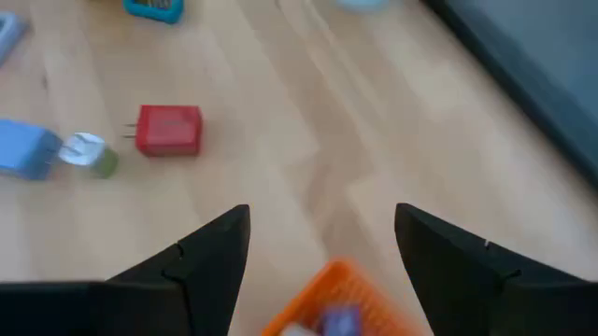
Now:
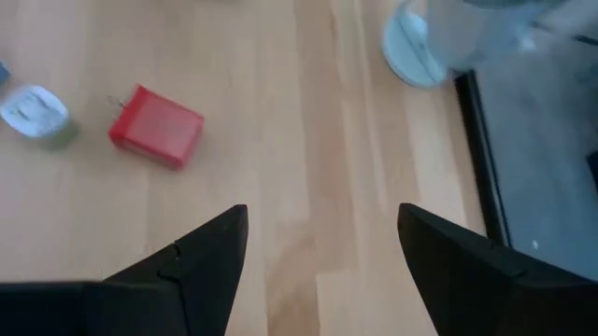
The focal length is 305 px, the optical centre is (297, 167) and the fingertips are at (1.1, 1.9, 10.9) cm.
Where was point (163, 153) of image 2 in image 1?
[178, 144]
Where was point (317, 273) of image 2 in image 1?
[346, 186]
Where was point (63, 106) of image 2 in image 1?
[99, 139]
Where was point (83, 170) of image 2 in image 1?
[133, 182]
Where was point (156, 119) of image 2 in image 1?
[162, 122]
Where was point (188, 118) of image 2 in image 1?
[186, 112]
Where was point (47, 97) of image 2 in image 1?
[87, 136]
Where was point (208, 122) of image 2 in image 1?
[204, 109]
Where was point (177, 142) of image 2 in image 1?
[185, 131]
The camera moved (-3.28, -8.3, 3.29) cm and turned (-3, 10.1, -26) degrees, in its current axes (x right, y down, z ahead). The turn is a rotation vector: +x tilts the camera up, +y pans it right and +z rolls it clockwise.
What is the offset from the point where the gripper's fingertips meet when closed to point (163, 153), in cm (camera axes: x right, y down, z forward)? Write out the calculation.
In image 1: (178, 144)
Lens distortion: small
Corrected for the turn = (178, 144) rotated by (3, -10.1, 26) degrees = (140, 58)
Parallax in y = 58 − 153 = -95 px
Pixels from centre = 58 − 167 = -109 px
Depth = (focal length × move down − pixels from centre × move ahead) / parallax = (305 × (-8.3) − (-109) × 3.29) / (-95) = (-2531.5 − (-358.61)) / (-95) = -2172.89 / (-95) = 22.9 cm
Right of the camera = (x − centre x) × depth / focal length = (163 − 297) × 22.9 / 305 = -10.1 cm
Down from the camera = (y − centre y) × depth / focal length = (153 − 167) × 22.9 / 305 = -1.1 cm
Offset = (right, down, depth) − fingertips = (-10.1, -1.1, 22.9) − (1.1, 1.9, 10.9) = (-11.2, -3.0, 12.0) cm
Between the fingers? no
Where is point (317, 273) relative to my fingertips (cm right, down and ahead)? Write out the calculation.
In image 1: (346, 186)
Lens distortion: small
Corrected for the turn = (346, 186) rotated by (3, -10.1, 26) degrees = (284, 178)
Parallax in y = 178 − 273 = -95 px
Pixels from centre = 178 − 167 = 11 px
Depth = (focal length × move down − pixels from centre × move ahead) / parallax = (305 × (-8.3) − 11 × 3.29) / (-95) = (-2531.5 − 36.19) / (-95) = -2567.69 / (-95) = 27.0 cm
Right of the camera = (x − centre x) × depth / focal length = (317 − 297) × 27.0 / 305 = 1.8 cm
Down from the camera = (y − centre y) × depth / focal length = (273 − 167) × 27.0 / 305 = 9.4 cm
Offset = (right, down, depth) − fingertips = (1.8, 9.4, 27.0) − (1.1, 1.9, 10.9) = (0.7, 7.5, 16.1) cm
Between the fingers? no
